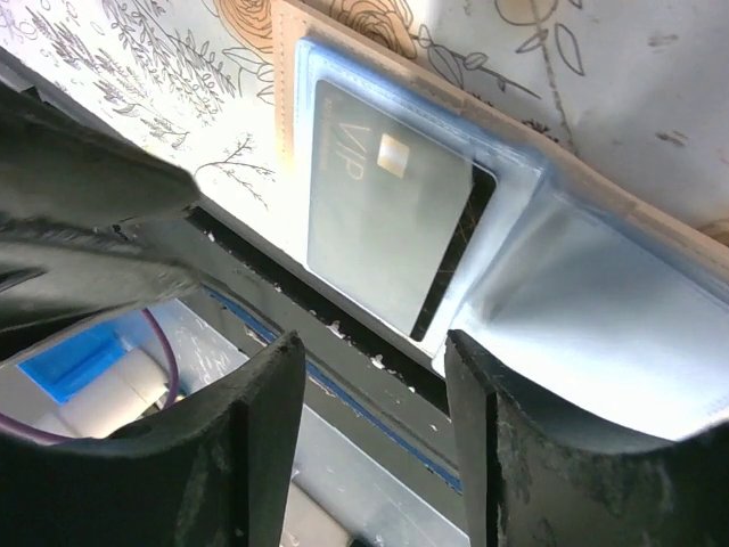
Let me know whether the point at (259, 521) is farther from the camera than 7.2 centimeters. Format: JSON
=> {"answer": true}
